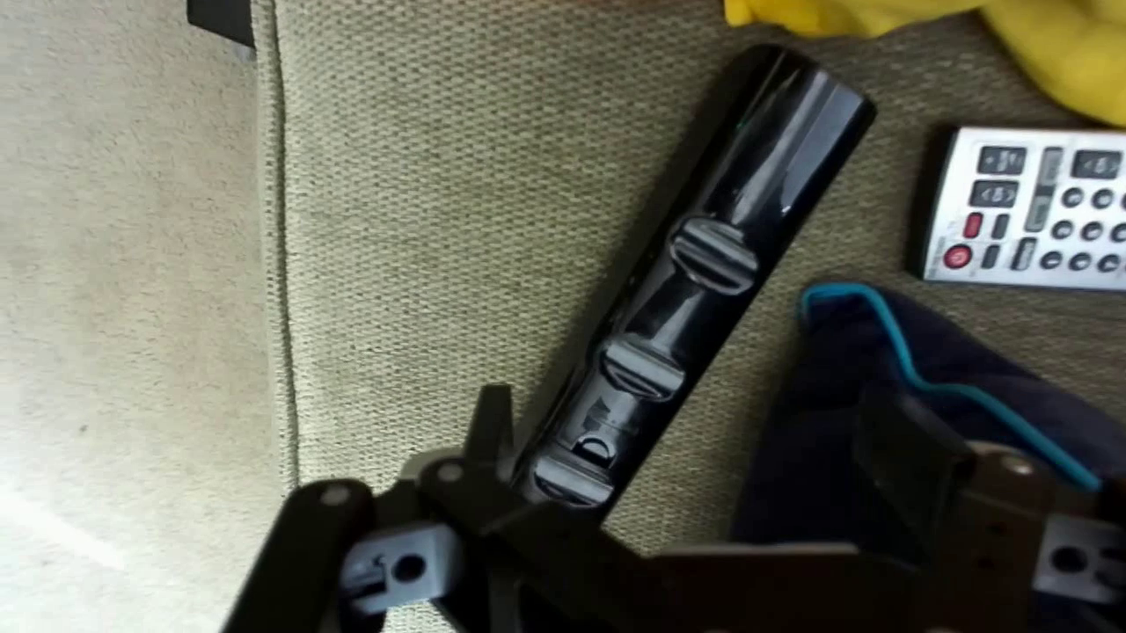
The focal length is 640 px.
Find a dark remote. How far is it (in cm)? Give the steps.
Position in the image: (676, 309)
Opposite edges: (639, 260), (737, 323)
Size in pixels = sqrt((737 - 639)**2 + (323 - 260)**2) = 117 px
Actual size ~ 3.9 cm
Distance = focal length * actual size / size in pixels = 640 * 3.9 / 117 = 21.3 cm
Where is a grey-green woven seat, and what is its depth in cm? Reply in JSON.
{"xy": [395, 219], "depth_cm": 23.0}
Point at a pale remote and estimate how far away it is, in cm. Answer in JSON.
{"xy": [1047, 210], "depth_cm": 21.0}
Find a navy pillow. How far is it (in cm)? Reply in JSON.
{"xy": [810, 440], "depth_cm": 20.7}
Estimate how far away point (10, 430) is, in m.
0.839
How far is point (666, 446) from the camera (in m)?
0.255
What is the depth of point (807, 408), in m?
0.216
